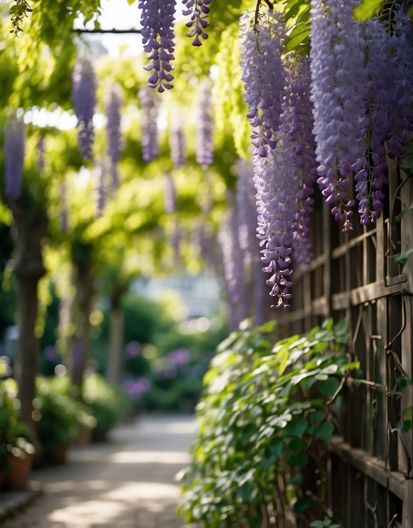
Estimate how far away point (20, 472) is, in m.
6.156
